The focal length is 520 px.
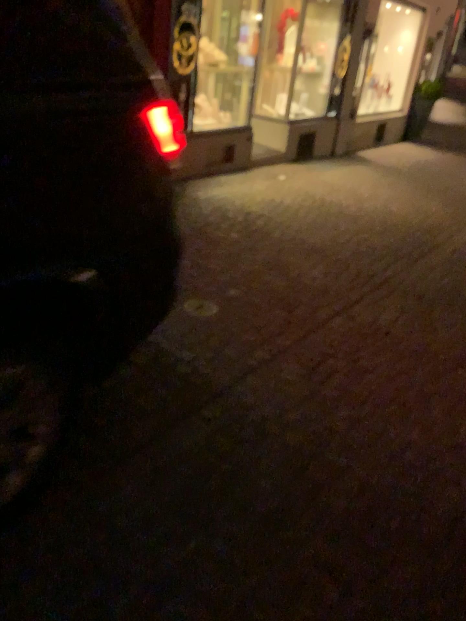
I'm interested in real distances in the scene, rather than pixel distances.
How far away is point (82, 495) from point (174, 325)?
4.17 ft

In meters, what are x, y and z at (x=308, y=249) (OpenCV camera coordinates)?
(0.64, -0.45, 4.38)

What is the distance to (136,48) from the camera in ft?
4.93

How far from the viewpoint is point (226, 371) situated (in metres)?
2.50

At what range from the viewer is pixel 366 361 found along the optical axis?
9.12 ft

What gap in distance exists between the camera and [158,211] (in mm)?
1583

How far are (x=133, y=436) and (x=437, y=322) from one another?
2.21 meters

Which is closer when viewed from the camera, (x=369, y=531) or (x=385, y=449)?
(x=369, y=531)

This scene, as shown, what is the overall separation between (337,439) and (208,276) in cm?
166

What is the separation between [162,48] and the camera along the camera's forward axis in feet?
5.20

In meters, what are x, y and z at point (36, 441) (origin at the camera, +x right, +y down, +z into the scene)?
(-0.57, 0.40, 1.51)

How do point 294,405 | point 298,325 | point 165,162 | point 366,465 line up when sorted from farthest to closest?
point 298,325
point 294,405
point 366,465
point 165,162

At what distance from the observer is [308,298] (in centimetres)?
348

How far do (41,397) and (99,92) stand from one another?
0.85 m

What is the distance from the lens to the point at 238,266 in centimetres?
376

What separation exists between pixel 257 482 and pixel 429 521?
0.57 metres

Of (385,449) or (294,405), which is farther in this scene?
(294,405)

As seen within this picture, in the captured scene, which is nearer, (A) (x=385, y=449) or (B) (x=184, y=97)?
(B) (x=184, y=97)

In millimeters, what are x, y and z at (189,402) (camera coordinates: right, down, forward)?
(-182, 421, 2229)

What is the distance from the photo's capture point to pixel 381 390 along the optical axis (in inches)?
98.4

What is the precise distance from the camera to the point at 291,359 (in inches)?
106

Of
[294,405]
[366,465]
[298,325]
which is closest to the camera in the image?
[366,465]

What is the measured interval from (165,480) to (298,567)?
537 millimetres
